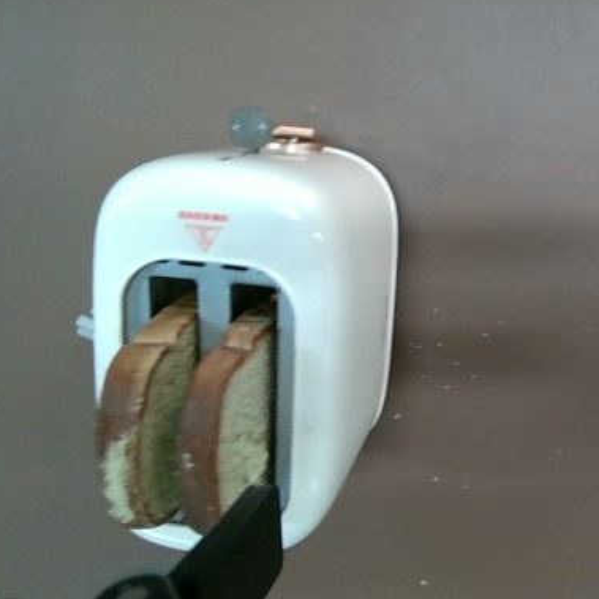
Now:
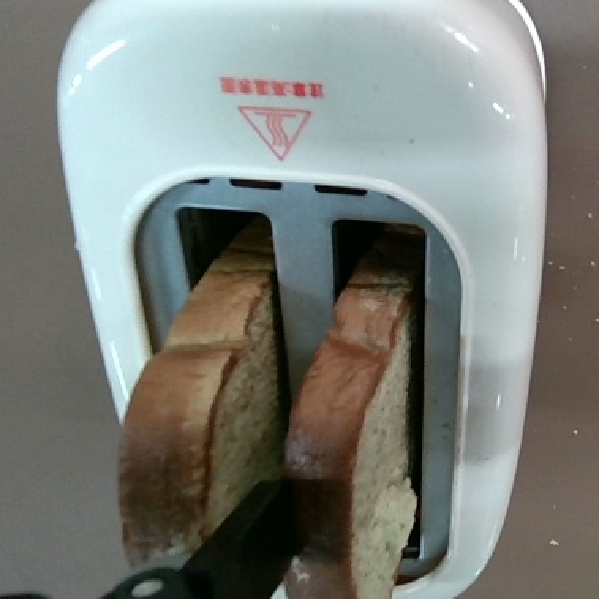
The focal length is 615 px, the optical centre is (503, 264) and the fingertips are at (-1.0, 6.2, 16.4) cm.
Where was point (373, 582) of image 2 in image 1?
[232, 490]
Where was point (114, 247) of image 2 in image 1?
[113, 296]
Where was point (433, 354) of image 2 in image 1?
[282, 363]
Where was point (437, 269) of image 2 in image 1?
[283, 311]
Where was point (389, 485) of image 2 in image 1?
[249, 437]
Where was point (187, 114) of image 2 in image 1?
[160, 228]
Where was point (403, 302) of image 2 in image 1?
[264, 329]
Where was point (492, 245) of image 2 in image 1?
[315, 299]
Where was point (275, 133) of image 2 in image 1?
[203, 238]
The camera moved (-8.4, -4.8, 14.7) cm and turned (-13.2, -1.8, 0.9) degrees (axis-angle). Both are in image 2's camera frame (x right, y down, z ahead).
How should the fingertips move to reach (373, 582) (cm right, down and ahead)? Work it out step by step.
Same point in image 1: (232, 490)
Lens distortion: small
Corrected for the turn = (232, 490) rotated by (13.2, 1.8, -0.9) degrees = (271, 341)
Disparity in y = 341 - 582 = -241 px
Pixels from centre = 341 - 264 = 77 px
Depth = (focal length * move down - pixels from centre * move ahead) / disparity = (615 * (-4.8) - 77 * 14.7) / (-241) = (-2952 - 1131.9) / (-241) = -4083.9 / (-241) = 16.9 cm
Right of the camera = (x - centre x) * depth / focal length = (373 - 503) * 16.9 / 615 = -3.6 cm
Down from the camera = (y - centre y) * depth / focal length = (582 - 264) * 16.9 / 615 = 8.7 cm
From the fingertips = (right, down, depth) - fingertips = (-3.6, 8.7, 16.9) - (-1.0, 6.2, 16.4) = (-2.6, 2.5, 0.5) cm
Between the fingers? no
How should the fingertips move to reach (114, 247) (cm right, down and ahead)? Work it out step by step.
Same point in image 1: (113, 296)
Lens distortion: small
Corrected for the turn = (113, 296) rotated by (13.2, 1.8, -0.9) degrees = (134, 160)
Disparity in y = 160 - 247 = -87 px
Pixels from centre = 160 - 264 = -104 px
Depth = (focal length * move down - pixels from centre * move ahead) / disparity = (615 * (-4.8) - (-104) * 14.7) / (-87) = (-2952 - (-1528.8)) / (-87) = -1423.2 / (-87) = 16.4 cm
Right of the camera = (x - centre x) * depth / focal length = (114 - 503) * 16.4 / 615 = -10.4 cm
Down from the camera = (y - centre y) * depth / focal length = (247 - 264) * 16.4 / 615 = -0.5 cm
From the fingertips = (right, down, depth) - fingertips = (-10.4, -0.5, 16.4) - (-1.0, 6.2, 16.4) = (-9.4, -6.7, 0.0) cm
Between the fingers? no
